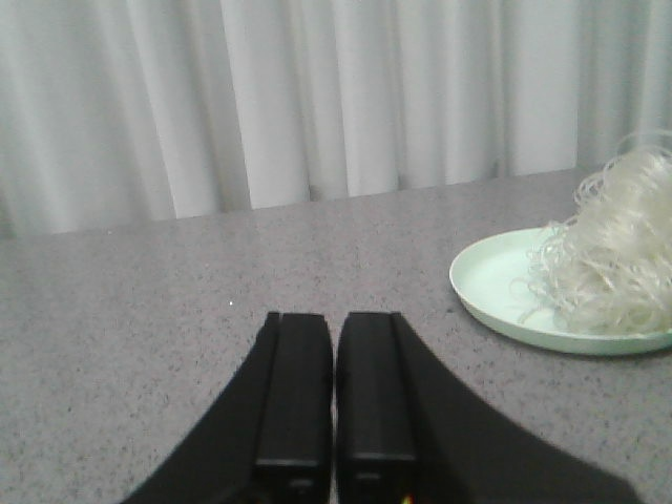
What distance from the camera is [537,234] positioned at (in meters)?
0.476

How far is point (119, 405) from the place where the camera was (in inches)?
13.51

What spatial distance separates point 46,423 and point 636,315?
0.374 m

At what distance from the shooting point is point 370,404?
0.280 ft

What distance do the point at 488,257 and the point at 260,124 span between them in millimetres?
359

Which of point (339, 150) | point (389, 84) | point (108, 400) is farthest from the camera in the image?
point (339, 150)

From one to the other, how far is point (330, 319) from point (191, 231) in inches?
12.44

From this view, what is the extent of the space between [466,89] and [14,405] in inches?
23.30

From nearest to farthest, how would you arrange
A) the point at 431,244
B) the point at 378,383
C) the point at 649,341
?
1. the point at 378,383
2. the point at 649,341
3. the point at 431,244

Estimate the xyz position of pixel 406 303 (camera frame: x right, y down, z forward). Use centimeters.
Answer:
(5.7, 6.1, 41.9)

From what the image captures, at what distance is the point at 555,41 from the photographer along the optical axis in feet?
2.175

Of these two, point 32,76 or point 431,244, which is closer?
point 431,244

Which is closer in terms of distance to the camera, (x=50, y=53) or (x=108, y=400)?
(x=108, y=400)

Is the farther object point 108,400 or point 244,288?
point 244,288

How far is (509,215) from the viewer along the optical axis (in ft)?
1.885

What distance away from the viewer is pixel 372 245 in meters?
0.546

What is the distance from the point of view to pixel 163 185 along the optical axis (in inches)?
29.50

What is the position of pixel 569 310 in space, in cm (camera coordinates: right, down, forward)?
(15.2, 5.3, 34.0)

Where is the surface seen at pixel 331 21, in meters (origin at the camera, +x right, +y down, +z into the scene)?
(-0.007, -0.262, 0.655)

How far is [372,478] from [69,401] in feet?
1.136

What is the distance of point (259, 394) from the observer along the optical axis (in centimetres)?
8.3

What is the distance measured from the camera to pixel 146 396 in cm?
34.9

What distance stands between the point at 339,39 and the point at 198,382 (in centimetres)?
45.7
